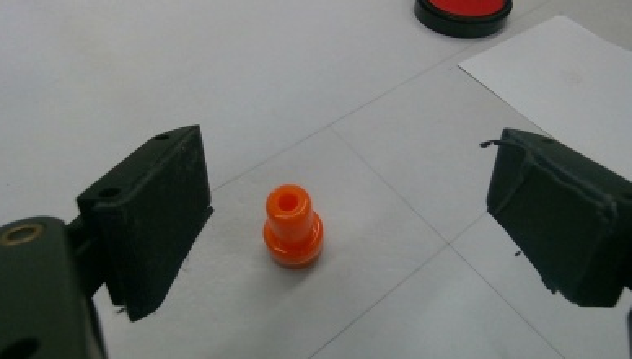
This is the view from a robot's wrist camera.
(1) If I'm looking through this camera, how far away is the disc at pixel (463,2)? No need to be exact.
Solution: Around 0.25 metres
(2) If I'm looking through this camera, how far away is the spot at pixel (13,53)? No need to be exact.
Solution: Around 0.25 metres
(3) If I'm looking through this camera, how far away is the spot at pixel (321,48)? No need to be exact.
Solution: Around 0.24 metres
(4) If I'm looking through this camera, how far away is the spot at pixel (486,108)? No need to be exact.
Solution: Around 0.21 metres
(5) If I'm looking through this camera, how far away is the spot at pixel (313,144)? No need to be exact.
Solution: Around 0.20 metres
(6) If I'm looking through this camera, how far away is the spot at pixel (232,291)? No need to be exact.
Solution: Around 0.15 metres
